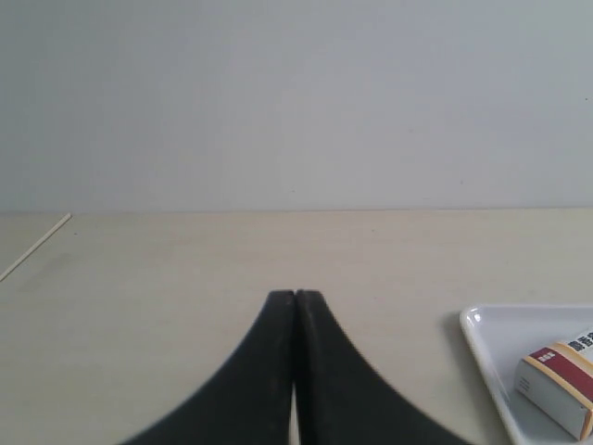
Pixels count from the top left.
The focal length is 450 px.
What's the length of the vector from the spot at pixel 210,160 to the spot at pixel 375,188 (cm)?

26.0 cm.

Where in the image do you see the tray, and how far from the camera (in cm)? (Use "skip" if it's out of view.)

486,347, 42.5 cm

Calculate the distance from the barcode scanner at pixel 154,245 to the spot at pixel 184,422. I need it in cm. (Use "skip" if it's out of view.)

skip

